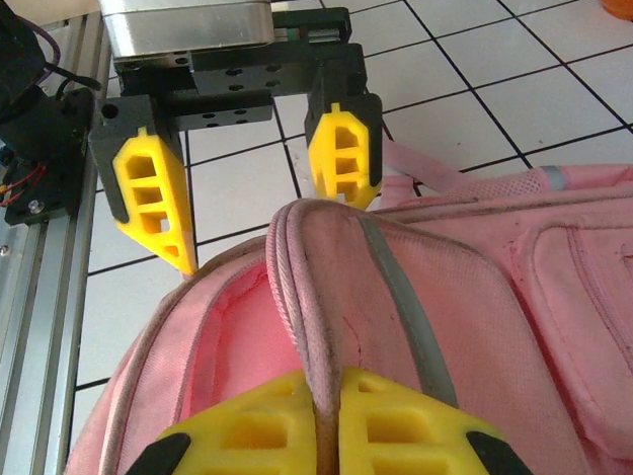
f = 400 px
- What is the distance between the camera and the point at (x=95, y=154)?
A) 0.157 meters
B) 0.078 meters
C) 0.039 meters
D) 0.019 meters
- A) 0.157 meters
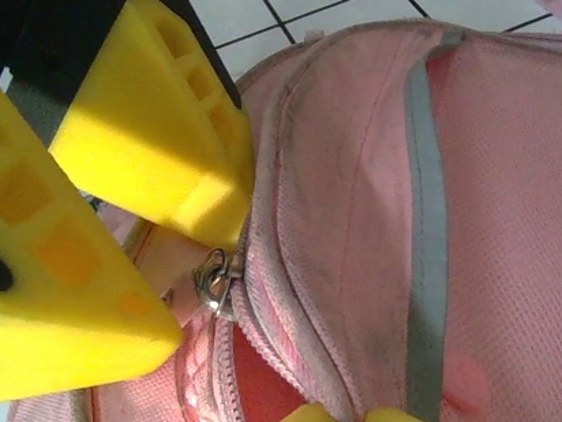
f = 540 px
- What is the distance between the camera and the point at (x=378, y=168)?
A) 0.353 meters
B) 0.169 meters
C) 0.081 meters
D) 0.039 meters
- B) 0.169 meters
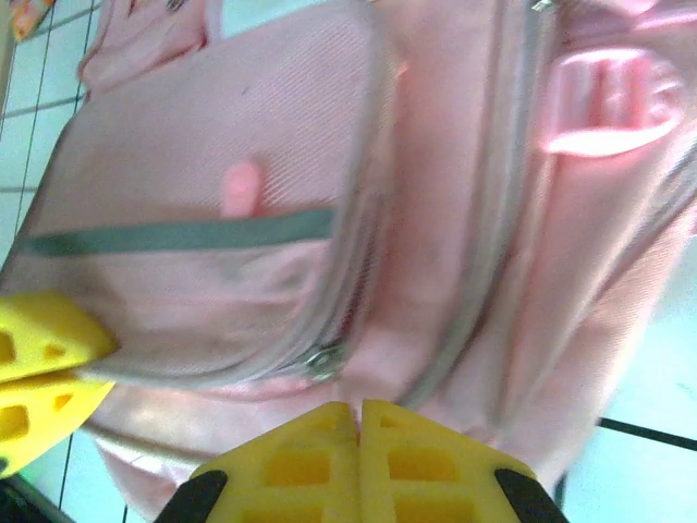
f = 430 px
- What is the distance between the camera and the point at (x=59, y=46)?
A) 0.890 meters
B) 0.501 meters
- B) 0.501 meters
